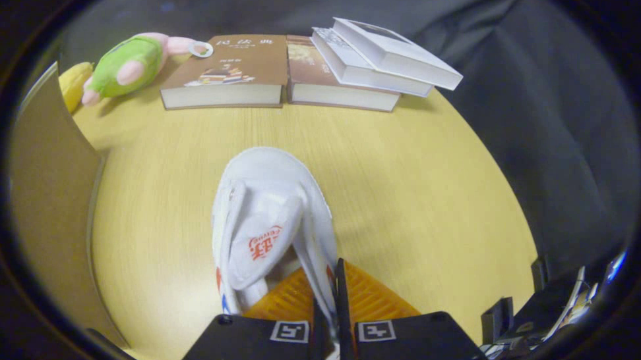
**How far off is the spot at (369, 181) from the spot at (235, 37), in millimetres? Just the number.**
443

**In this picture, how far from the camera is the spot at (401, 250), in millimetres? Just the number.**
191

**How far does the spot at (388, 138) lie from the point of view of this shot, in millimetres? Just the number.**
286

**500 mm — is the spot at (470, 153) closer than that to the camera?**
yes

